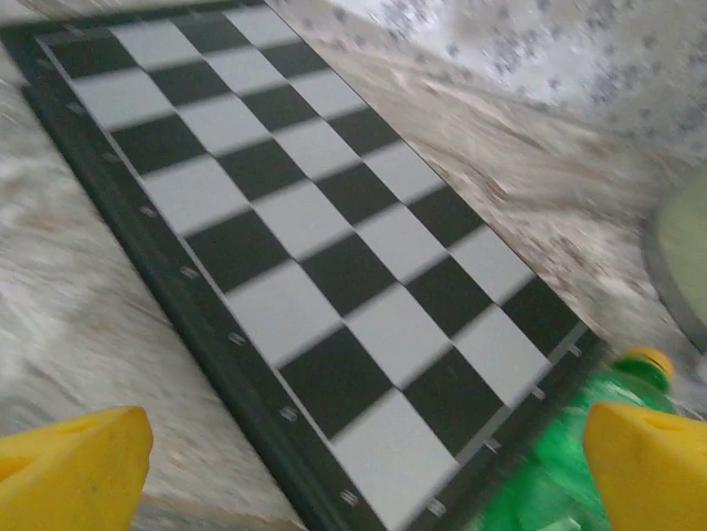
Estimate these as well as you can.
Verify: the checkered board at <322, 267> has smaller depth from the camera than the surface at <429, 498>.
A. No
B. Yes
A. No

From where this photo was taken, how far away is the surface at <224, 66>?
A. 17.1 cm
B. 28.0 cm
B. 28.0 cm

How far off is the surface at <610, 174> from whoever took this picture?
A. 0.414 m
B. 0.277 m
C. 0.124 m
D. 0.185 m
A. 0.414 m

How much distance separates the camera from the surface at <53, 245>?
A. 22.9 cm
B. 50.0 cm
A. 22.9 cm

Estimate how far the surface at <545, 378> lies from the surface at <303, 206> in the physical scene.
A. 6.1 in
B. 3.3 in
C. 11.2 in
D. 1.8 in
A. 6.1 in

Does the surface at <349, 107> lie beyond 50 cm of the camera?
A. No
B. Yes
A. No

